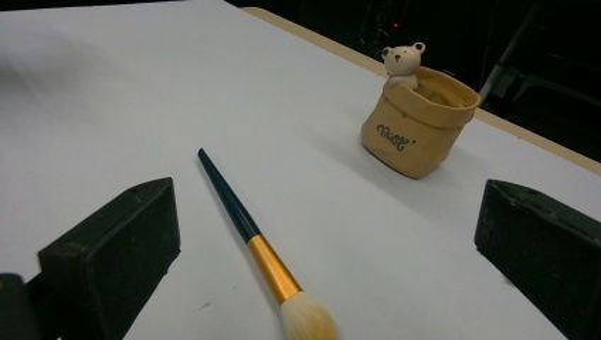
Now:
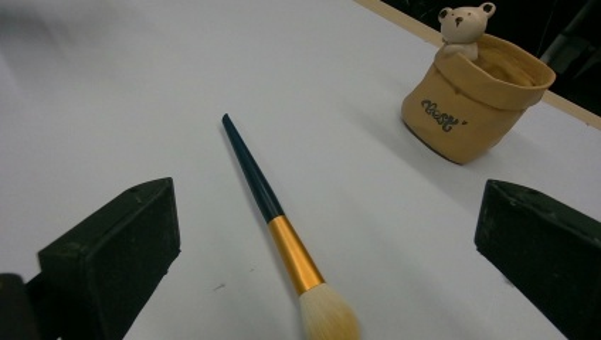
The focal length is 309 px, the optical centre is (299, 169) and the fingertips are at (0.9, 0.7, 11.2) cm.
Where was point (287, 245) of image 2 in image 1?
[266, 261]
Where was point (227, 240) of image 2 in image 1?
[209, 261]
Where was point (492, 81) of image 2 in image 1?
[430, 105]
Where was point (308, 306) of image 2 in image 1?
[288, 313]
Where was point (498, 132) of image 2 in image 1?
[443, 148]
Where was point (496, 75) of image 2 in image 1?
[435, 100]
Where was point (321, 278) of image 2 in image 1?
[298, 287]
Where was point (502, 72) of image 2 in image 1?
[441, 98]
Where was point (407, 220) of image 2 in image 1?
[374, 231]
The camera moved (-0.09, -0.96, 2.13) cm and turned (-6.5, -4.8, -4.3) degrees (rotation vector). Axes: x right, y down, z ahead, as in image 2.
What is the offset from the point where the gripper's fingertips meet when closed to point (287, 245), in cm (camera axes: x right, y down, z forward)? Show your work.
Match in image 1: (266, 261)
Lens distortion: small
Corrected for the turn = (266, 261) rotated by (6.5, 4.8, 4.3) degrees = (287, 222)
Parallax in y = 222 - 245 = -23 px
Pixels from centre = 222 - 169 = 53 px
Depth = (focal length * move down - pixels from centre * move ahead) / parallax = (309 * (-0.96) - 53 * 2.13) / (-23) = (-296.64 - 112.89) / (-23) = -409.53 / (-23) = 17.8 cm
Right of the camera = (x - centre x) * depth / focal length = (287 - 299) * 17.8 / 309 = -0.7 cm
Down from the camera = (y - centre y) * depth / focal length = (245 - 169) * 17.8 / 309 = 4.4 cm
Offset = (right, down, depth) - fingertips = (-0.7, 4.4, 17.8) - (0.9, 0.7, 11.2) = (-1.6, 3.7, 6.6) cm
Would closing now pinch that exact spot? no
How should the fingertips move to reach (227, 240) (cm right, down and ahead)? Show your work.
Match in image 1: (209, 261)
Lens distortion: small
Corrected for the turn = (209, 261) rotated by (6.5, 4.8, 4.3) degrees = (233, 217)
Parallax in y = 217 - 240 = -23 px
Pixels from centre = 217 - 169 = 48 px
Depth = (focal length * move down - pixels from centre * move ahead) / parallax = (309 * (-0.96) - 48 * 2.13) / (-23) = (-296.64 - 102.24) / (-23) = -398.88 / (-23) = 17.3 cm
Right of the camera = (x - centre x) * depth / focal length = (227 - 299) * 17.3 / 309 = -4.0 cm
Down from the camera = (y - centre y) * depth / focal length = (240 - 169) * 17.3 / 309 = 4.0 cm
Offset = (right, down, depth) - fingertips = (-4.0, 4.0, 17.3) - (0.9, 0.7, 11.2) = (-4.9, 3.3, 6.1) cm
Would closing now pinch that exact spot? no
